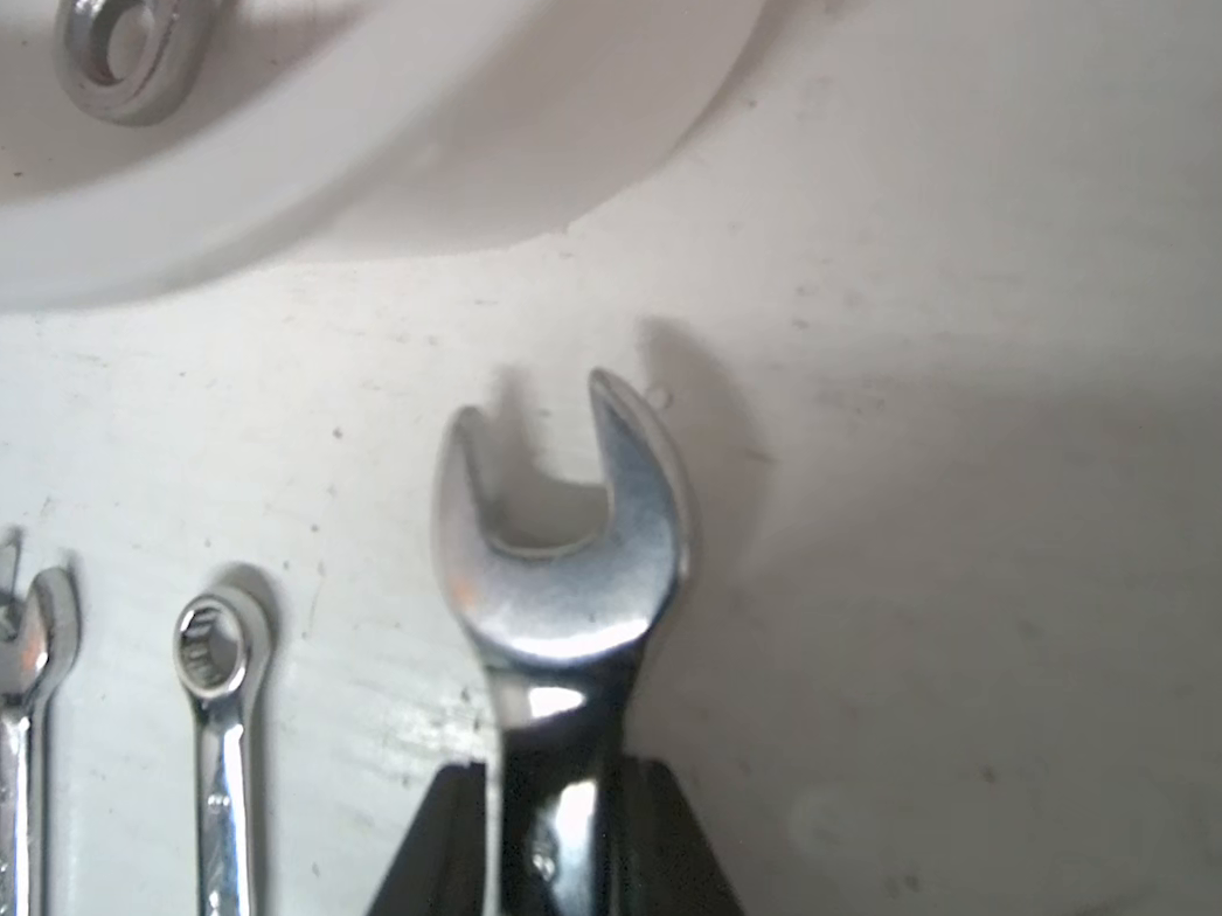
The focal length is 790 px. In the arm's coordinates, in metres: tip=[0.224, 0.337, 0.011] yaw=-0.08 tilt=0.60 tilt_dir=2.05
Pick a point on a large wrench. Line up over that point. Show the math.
Large wrench: at (562, 560)
Where the gripper would land: (540, 805)
Error right in the picture ~ 0.004 m
Error up in the picture ~ 0.028 m
Picture right, in the arm's axes = (cos(yaw), sin(yaw)) = (cos(-0.08), sin(-0.08)) = (0.997, -0.080)
Picture up, in the arm's axes = (-sin(yaw), cos(yaw)) = (0.080, 0.997)
Move = error right * picture right + error up * picture up = 0.004 * (0.997, -0.080) + 0.028 * (0.080, 0.997) = (0.006, 0.028) m
New position = tip + move = (0.224, 0.337) + (0.006, 0.028) = (0.230, 0.365) m
Distance to move = sqrt(0.006**2 + 0.028**2) = 0.029 m
Lined up already (within 0.02 m)? 0.029 >= 0.02, so no
